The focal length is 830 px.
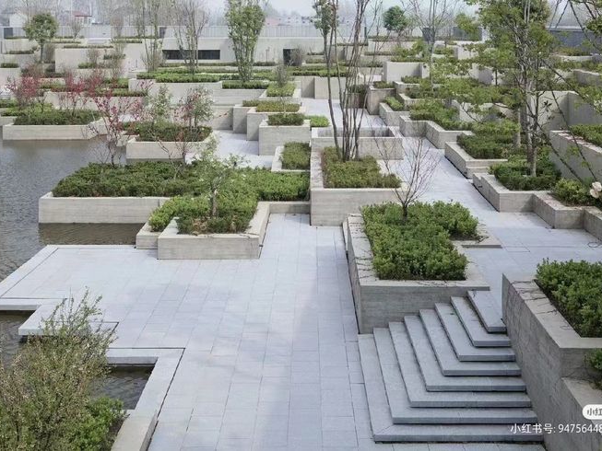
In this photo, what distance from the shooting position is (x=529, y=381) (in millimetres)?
6980

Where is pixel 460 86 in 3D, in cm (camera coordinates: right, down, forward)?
(347, -304, 1803)

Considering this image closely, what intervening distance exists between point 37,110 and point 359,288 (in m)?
18.2

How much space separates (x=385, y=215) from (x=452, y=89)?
25.9 ft

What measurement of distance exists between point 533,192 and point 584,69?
25.2ft

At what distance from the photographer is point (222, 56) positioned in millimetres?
44031

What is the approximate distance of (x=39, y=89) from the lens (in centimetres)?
2492

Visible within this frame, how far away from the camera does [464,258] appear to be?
891 cm

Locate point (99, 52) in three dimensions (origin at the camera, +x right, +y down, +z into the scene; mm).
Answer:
(-8859, -7626, 36406)

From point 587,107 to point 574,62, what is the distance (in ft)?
12.9

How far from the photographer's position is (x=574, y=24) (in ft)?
127

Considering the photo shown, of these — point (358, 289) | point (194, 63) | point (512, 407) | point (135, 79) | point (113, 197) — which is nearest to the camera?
point (512, 407)

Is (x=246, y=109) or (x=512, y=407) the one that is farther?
(x=246, y=109)

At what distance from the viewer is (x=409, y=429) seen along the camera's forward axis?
6719 mm

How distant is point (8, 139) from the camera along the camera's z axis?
74.4 feet

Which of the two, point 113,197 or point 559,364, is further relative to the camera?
point 113,197

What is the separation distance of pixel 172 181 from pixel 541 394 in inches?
352

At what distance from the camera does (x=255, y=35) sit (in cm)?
3050

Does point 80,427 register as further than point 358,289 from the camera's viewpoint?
No

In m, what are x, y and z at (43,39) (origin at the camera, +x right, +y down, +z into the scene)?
(-11.83, -8.59, 38.16)

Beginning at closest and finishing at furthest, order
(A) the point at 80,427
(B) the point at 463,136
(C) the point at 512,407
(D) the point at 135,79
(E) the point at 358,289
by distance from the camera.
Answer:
1. (A) the point at 80,427
2. (C) the point at 512,407
3. (E) the point at 358,289
4. (B) the point at 463,136
5. (D) the point at 135,79

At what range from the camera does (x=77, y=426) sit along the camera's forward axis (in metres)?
5.76

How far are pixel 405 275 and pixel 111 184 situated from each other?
6991mm
